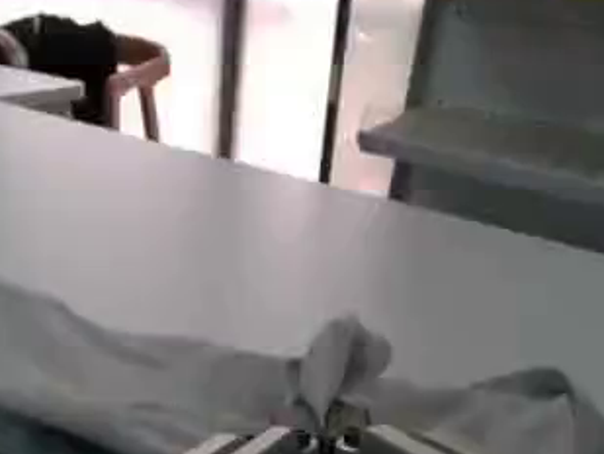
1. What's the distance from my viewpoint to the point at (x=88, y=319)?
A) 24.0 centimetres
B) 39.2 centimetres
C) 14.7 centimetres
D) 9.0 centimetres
B
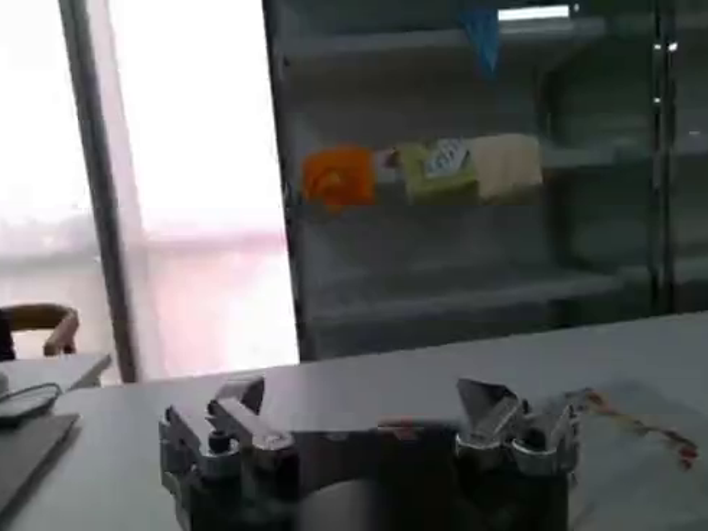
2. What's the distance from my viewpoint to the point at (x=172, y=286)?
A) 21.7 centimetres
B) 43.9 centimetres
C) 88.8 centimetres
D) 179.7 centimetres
D
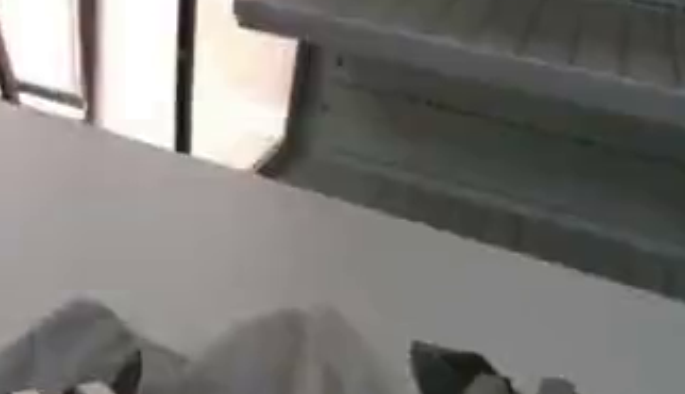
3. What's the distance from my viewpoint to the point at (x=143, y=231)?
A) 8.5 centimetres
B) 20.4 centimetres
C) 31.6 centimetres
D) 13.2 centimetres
C
